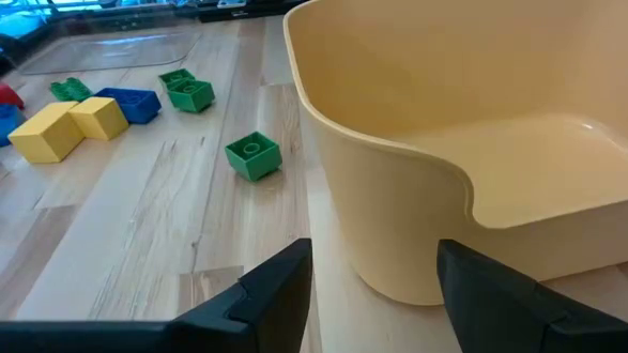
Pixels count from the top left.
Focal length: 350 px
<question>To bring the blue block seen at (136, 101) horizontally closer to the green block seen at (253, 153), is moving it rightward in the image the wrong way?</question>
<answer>No</answer>
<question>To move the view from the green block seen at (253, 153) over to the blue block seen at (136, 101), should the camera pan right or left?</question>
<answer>Left</answer>
